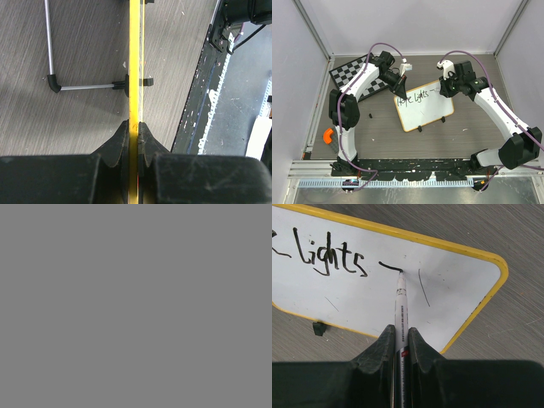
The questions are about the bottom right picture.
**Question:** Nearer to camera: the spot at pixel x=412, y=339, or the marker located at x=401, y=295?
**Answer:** the spot at pixel x=412, y=339

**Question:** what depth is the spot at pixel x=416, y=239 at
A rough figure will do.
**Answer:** 6 inches

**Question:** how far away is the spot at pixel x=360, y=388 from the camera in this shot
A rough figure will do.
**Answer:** 2 inches

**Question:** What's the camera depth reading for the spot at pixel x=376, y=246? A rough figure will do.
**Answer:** 7 inches

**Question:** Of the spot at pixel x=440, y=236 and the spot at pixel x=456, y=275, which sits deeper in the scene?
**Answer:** the spot at pixel x=440, y=236

